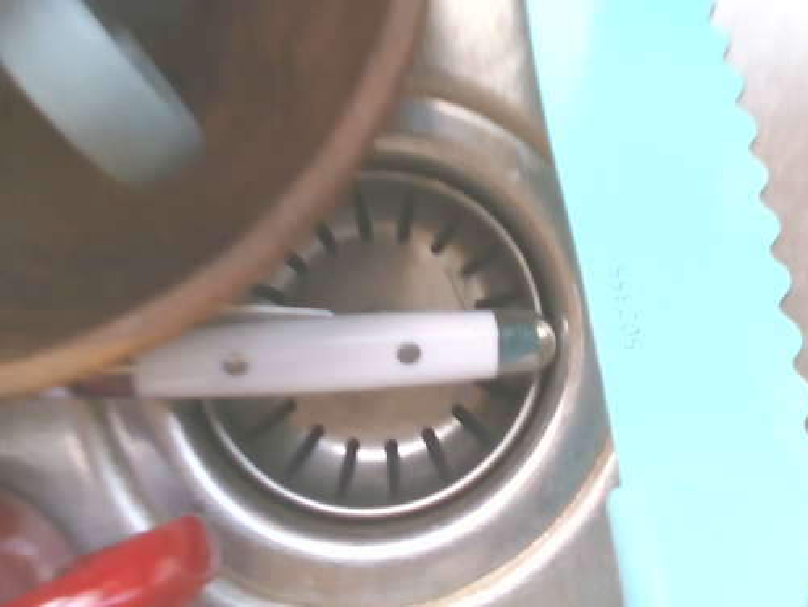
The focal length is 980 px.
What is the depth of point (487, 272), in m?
0.224
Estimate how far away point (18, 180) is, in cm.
19.0
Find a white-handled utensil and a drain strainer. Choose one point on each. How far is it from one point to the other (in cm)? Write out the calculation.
White-handled utensil: pixel (331, 351), depth ~ 19.4 cm
Drain strainer: pixel (370, 420), depth ~ 22.1 cm
Difference in the image plane ~ 2.0 cm
Depth difference = 22.1 - 19.4 = 2.7 cm
Distance = sqrt(difference in the image plane**2 + depth difference**2) = sqrt(2.0**2 + 2.7**2) = 3.4 cm
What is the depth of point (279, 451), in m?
0.214
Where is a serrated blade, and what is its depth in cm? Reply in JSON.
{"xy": [668, 238], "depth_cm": 20.8}
